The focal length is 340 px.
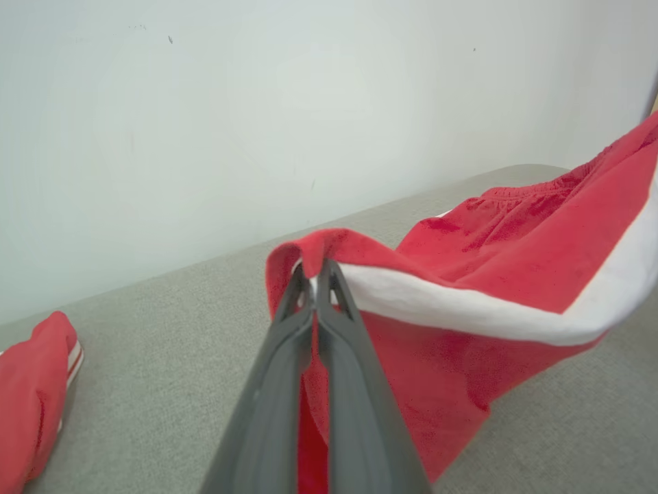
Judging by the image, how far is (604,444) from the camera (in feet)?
0.644

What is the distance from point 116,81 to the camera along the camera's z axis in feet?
1.275

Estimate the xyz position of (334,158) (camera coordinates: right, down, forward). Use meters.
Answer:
(0.009, -0.156, 0.593)

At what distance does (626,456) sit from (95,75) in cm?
58.5

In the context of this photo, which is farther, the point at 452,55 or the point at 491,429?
the point at 452,55

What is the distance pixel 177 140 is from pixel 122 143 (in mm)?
69

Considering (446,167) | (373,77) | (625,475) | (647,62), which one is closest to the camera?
(625,475)

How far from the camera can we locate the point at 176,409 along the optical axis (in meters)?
0.212

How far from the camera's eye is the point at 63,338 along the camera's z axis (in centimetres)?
23.4

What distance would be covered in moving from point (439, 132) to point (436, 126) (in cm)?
1.6

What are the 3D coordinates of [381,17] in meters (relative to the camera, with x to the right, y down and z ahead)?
(0.085, -0.373, 0.534)

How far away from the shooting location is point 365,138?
2.002 ft

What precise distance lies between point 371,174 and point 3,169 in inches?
21.74

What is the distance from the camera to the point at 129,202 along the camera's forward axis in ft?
1.476

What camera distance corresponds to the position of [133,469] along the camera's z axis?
7.16 inches

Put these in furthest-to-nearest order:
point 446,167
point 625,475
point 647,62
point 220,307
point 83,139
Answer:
point 647,62 → point 446,167 → point 83,139 → point 220,307 → point 625,475

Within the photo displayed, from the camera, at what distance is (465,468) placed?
0.608 feet

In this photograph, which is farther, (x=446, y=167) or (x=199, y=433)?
(x=446, y=167)

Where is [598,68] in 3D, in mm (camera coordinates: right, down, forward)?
(708, -468, 876)

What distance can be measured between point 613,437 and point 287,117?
1.657 feet

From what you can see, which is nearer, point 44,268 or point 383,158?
point 44,268

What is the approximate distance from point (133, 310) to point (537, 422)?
328 mm

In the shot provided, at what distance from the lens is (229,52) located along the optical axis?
44.2 centimetres
